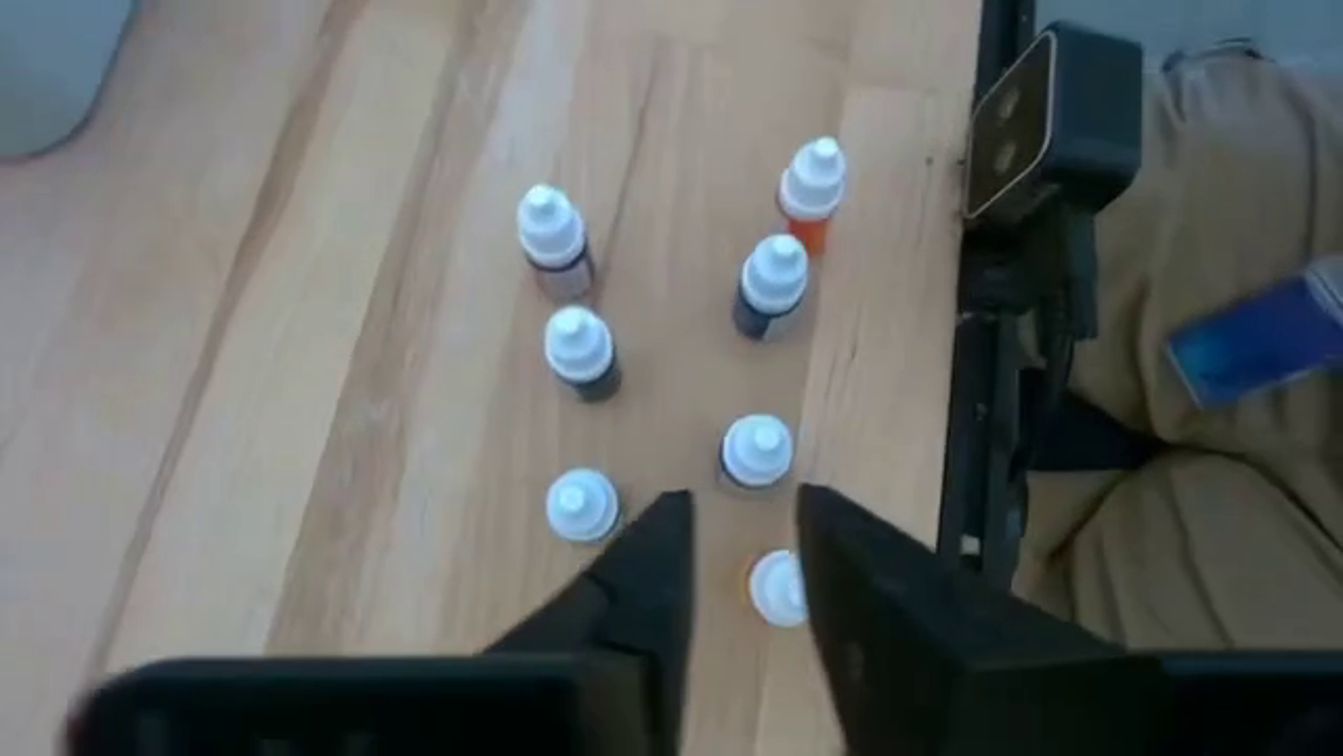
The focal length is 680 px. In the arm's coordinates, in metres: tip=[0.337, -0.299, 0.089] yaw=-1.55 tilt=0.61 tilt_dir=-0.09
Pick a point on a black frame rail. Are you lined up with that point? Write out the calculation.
Black frame rail: at (987, 421)
Spot straight below the gripper: (689, 532)
Gap right in the image: about 0.092 m
Gap up in the image: about 0.033 m
Image right, in the arm's axes = (cos(yaw), sin(yaw)) = (cos(-1.55), sin(-1.55)) = (0.021, -1.000)
Image up, in the arm's axes = (-sin(yaw), cos(yaw)) = (1.000, 0.021)
Move = gap right * image right + gap up * image up = 0.092 * (0.021, -1.000) + 0.033 * (1.000, 0.021) = (0.035, -0.091) m
New position = tip + move = (0.337, -0.299) + (0.035, -0.091) = (0.372, -0.390) m
Length of the move = sqrt(0.035^2 + (-0.091)^2) = 0.097 m
Lined up (within 0.02 m)? 0.097 >= 0.02, so no
